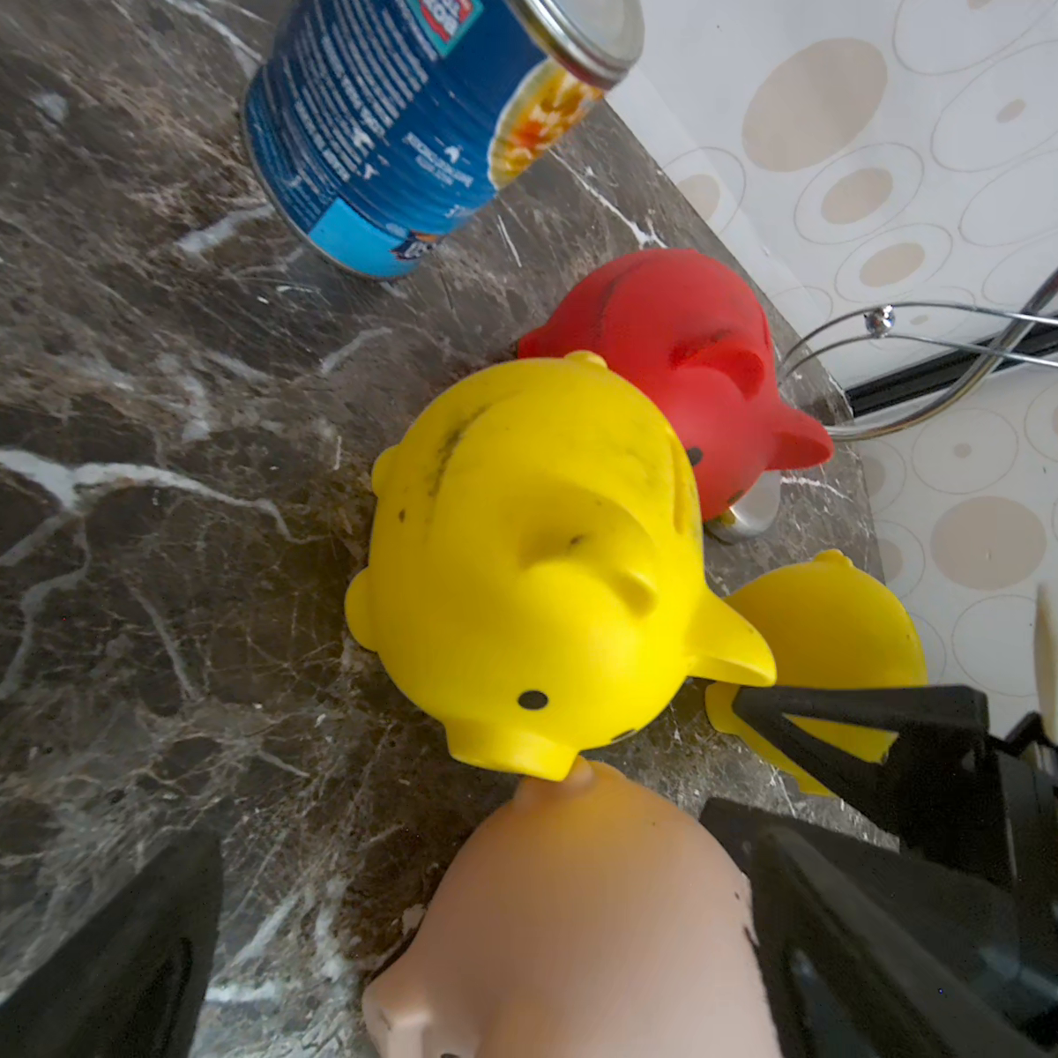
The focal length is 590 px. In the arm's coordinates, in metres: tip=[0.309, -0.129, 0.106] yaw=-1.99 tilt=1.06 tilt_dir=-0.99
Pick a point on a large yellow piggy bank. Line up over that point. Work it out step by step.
Large yellow piggy bank: pixel (539, 614)
Where the gripper would land: (237, 822)
Error right in the image ~ 0.028 m
Error up in the image ~ 0.044 m
Image right, in the arm's axes = (cos(yaw), sin(yaw)) = (cos(-1.99), sin(-1.99)) = (-0.407, -0.913)
Image up, in the arm's axes = (-sin(yaw), cos(yaw)) = (0.913, -0.407)
Move = error right * image right + error up * image up = 0.028 * (-0.407, -0.913) + 0.044 * (0.913, -0.407) = (0.029, -0.043) m
New position = tip + move = (0.309, -0.129) + (0.029, -0.043) = (0.338, -0.172) m
Distance to move = sqrt(0.029**2 + (-0.043)**2) = 0.052 m
Already lined up (within 0.02 m)? 0.052 >= 0.02, so no
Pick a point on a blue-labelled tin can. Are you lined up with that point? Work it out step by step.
Blue-labelled tin can: pixel (404, 104)
Where the gripper would land: (237, 822)
Error right in the image ~ -0.007 m, ignoring height (the point only appears right of the landing spot because of the viewpoint)
Error up in the image ~ 0.181 m
Image right, in the arm's axes = (cos(yaw), sin(yaw)) = (cos(-1.99), sin(-1.99)) = (-0.407, -0.913)
Image up, in the arm's axes = (-sin(yaw), cos(yaw)) = (0.913, -0.407)
Move = error right * image right + error up * image up = -0.007 * (-0.407, -0.913) + 0.181 * (0.913, -0.407) = (0.168, -0.067) m
New position = tip + move = (0.309, -0.129) + (0.168, -0.067) = (0.477, -0.196) m
Distance to move = sqrt(0.168**2 + (-0.067)**2) = 0.181 m
Lined up (within 0.02 m)? 0.181 >= 0.02, so no
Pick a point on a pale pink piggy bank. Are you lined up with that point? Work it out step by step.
Pale pink piggy bank: pixel (580, 949)
Where the gripper would land: (237, 822)
Error right in the image ~ 0.055 m
Error up in the image ~ -0.025 m
Image right, in the arm's axes = (cos(yaw), sin(yaw)) = (cos(-1.99), sin(-1.99)) = (-0.407, -0.913)
Image up, in the arm's axes = (-sin(yaw), cos(yaw)) = (0.913, -0.407)
Move = error right * image right + error up * image up = 0.055 * (-0.407, -0.913) + (-0.025) * (0.913, -0.407) = (-0.045, -0.040) m
New position = tip + move = (0.309, -0.129) + (-0.045, -0.040) = (0.264, -0.169) m
Distance to move = sqrt((-0.045)**2 + (-0.040)**2) = 0.060 m
Lined up (within 0.02 m)? 0.060 >= 0.02, so no
